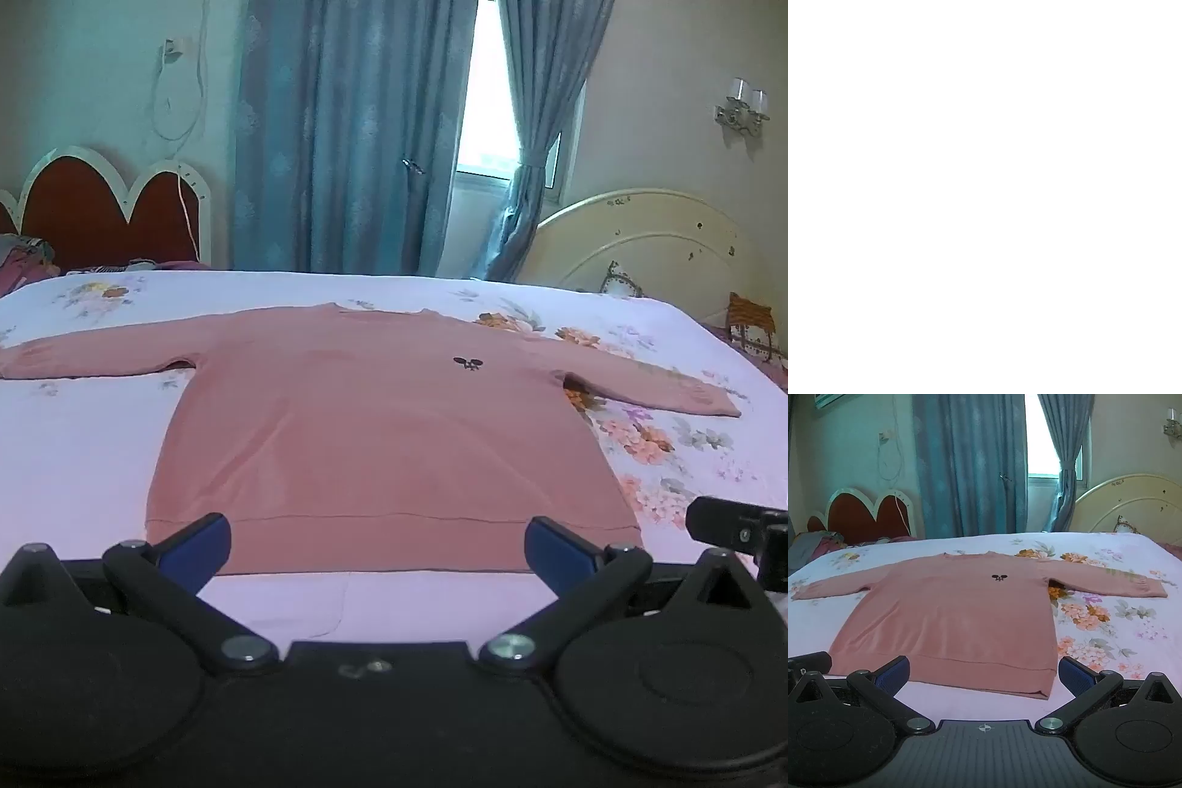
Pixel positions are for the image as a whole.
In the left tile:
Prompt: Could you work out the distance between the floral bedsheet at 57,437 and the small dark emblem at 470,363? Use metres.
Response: 0.557

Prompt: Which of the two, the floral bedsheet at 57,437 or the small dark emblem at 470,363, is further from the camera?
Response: small dark emblem

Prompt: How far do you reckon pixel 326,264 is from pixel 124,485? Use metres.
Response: 1.497

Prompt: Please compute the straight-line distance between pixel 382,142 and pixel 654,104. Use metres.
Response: 1.219

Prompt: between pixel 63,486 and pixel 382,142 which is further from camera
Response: pixel 382,142

